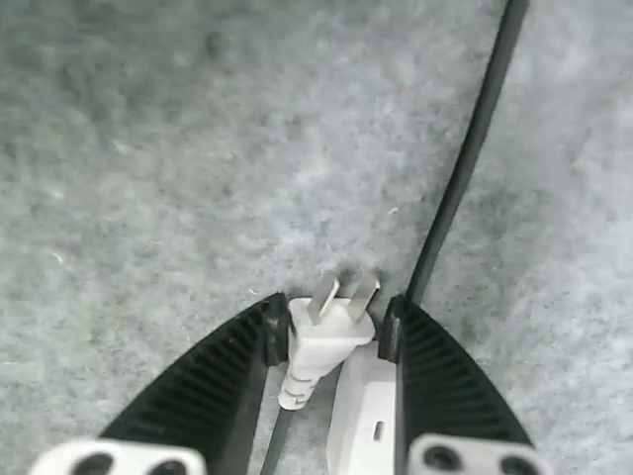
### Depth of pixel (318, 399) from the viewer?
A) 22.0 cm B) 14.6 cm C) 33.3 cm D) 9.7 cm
B

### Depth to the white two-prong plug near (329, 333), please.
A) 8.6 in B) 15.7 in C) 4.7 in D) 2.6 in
C

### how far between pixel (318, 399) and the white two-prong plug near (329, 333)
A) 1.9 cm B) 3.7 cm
B

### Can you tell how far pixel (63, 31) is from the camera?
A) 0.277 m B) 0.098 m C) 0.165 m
B

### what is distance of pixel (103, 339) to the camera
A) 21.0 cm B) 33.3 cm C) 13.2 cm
C

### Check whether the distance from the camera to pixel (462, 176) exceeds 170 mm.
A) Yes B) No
B

